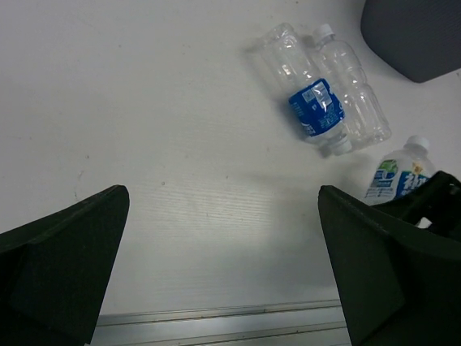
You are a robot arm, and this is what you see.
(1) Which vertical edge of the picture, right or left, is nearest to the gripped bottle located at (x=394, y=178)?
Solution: right
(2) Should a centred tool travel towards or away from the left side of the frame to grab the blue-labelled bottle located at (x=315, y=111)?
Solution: away from
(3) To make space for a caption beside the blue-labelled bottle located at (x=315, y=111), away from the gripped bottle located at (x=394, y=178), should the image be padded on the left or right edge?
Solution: left
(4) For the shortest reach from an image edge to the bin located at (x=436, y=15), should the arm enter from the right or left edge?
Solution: right
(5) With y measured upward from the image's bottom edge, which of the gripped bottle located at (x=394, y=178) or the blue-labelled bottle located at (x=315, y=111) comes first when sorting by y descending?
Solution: the blue-labelled bottle
